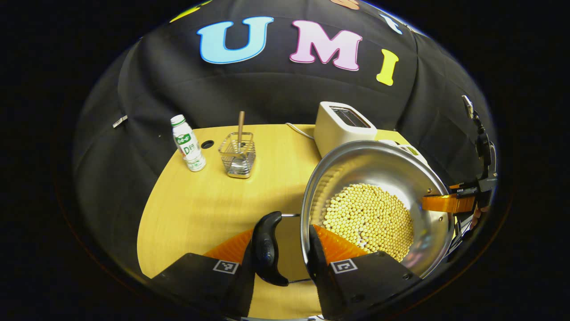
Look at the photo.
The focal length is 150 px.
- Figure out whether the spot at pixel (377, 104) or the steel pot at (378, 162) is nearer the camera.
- the steel pot at (378, 162)
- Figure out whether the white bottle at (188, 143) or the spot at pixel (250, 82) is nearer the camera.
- the white bottle at (188, 143)
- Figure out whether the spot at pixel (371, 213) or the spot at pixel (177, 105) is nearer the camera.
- the spot at pixel (371, 213)
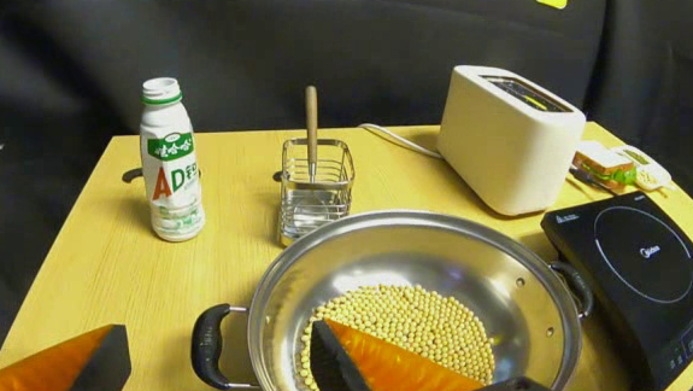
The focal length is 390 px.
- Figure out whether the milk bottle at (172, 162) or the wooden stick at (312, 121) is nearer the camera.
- the milk bottle
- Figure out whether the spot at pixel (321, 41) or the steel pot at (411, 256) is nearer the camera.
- the steel pot at (411, 256)
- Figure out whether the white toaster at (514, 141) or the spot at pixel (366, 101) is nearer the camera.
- the white toaster at (514, 141)
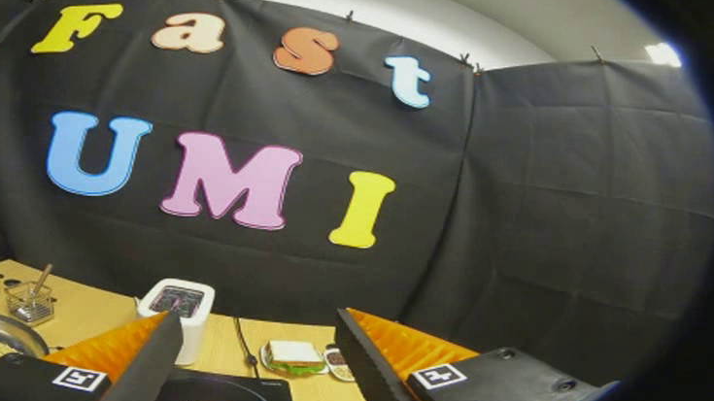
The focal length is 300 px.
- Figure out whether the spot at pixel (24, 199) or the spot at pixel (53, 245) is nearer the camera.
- the spot at pixel (24, 199)
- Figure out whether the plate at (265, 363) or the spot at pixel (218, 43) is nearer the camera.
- the plate at (265, 363)
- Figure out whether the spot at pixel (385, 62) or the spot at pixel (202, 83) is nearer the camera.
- the spot at pixel (202, 83)
